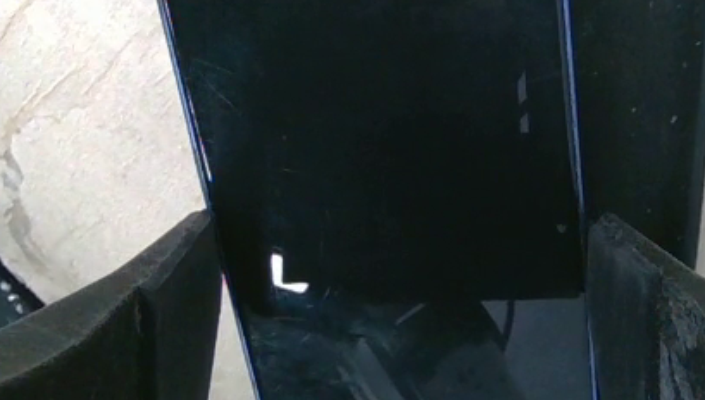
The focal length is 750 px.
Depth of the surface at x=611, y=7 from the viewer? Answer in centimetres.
14.2 cm

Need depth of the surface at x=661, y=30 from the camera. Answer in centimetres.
13.9 cm

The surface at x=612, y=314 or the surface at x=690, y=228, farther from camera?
the surface at x=690, y=228

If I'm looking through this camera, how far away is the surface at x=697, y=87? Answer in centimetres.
14.0 cm

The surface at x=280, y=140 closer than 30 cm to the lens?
yes

